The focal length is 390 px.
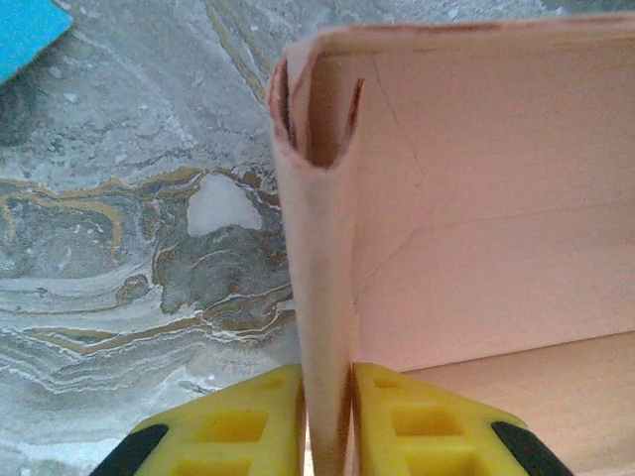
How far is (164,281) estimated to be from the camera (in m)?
0.11

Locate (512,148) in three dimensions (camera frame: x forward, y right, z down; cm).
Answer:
(10.5, 5.2, -2.5)

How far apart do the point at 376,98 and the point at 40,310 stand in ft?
0.34

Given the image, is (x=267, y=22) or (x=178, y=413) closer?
(x=178, y=413)

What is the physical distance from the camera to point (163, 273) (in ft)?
0.36

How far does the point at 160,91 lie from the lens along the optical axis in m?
0.11

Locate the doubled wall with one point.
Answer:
[319, 297]

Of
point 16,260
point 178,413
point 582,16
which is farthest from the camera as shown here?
point 582,16

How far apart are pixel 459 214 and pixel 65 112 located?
0.11m

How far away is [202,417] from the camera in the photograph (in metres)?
0.07

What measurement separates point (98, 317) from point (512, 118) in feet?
0.41

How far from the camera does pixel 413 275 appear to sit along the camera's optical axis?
11.3cm

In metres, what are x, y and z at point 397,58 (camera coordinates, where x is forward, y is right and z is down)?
(0.098, 0.019, -0.046)

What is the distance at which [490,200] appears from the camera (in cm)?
10.9

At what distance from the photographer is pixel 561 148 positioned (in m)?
0.11

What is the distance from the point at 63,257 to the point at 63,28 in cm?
5.8

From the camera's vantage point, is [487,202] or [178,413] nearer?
[178,413]

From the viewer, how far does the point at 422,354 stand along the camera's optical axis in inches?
4.80
